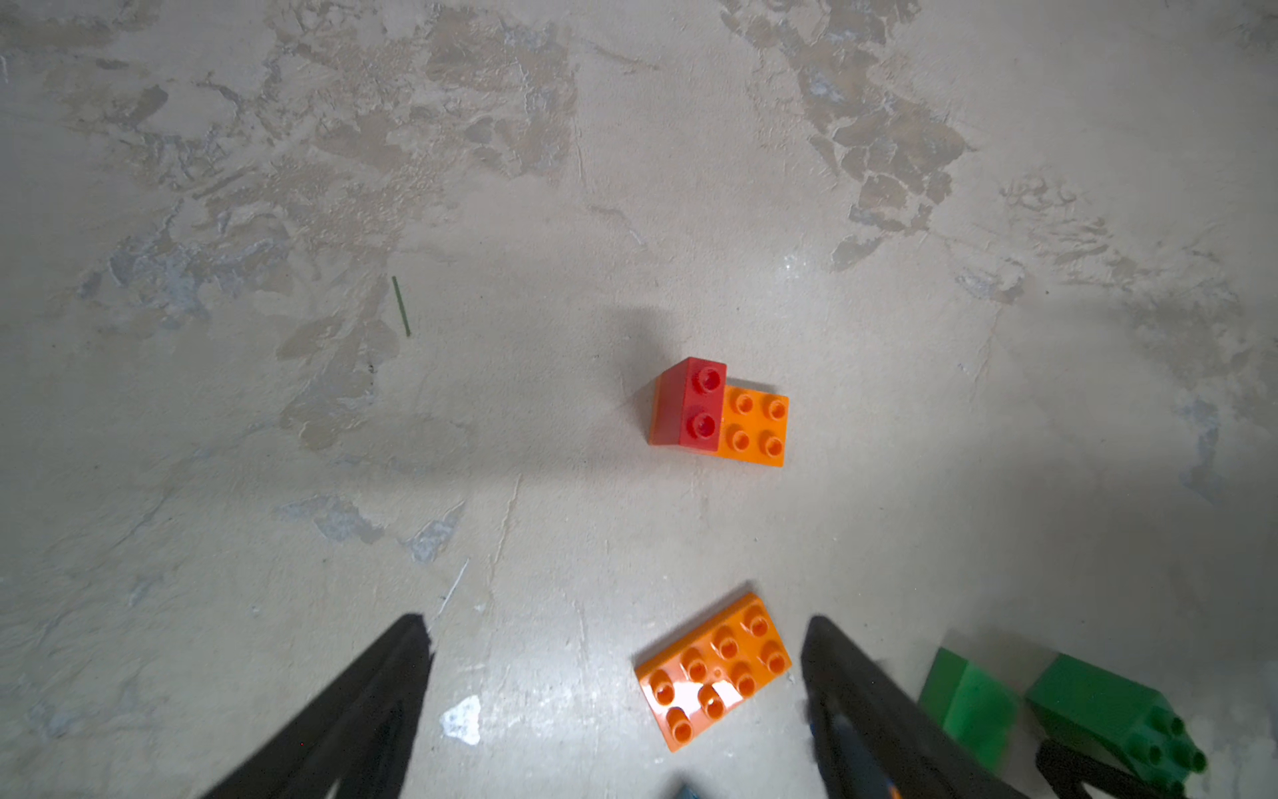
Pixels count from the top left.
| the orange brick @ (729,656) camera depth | 0.189 m. |
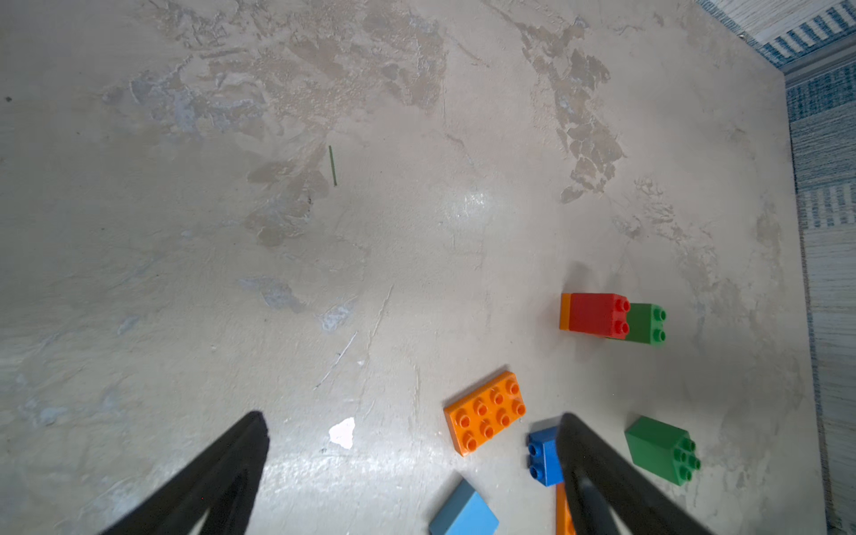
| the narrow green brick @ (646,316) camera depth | 0.244 m. |
